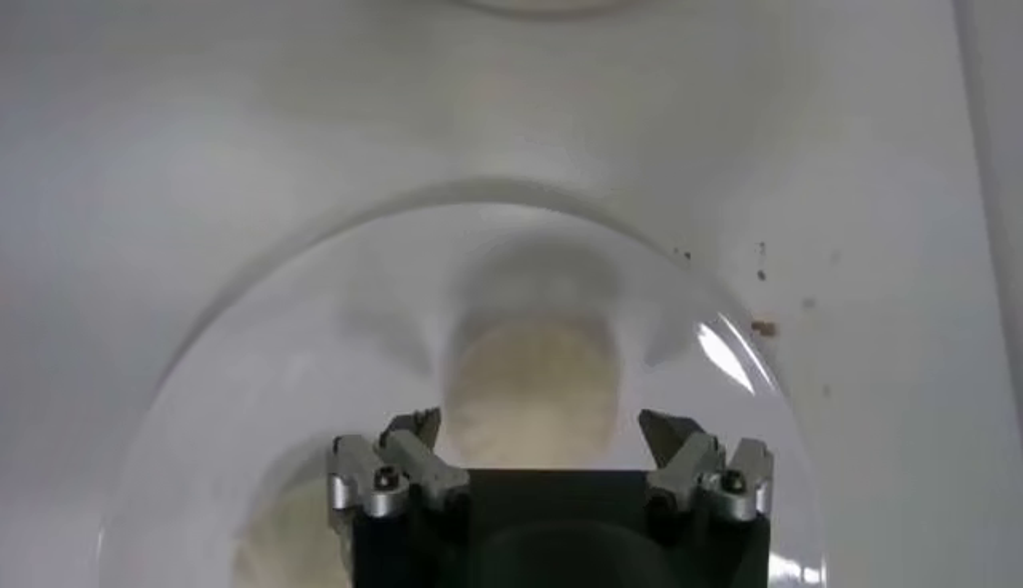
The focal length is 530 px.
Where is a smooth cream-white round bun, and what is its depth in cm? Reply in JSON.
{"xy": [531, 411], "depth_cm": 26.0}
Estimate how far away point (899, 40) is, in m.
0.328
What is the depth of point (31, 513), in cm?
23.2
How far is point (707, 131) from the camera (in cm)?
30.2
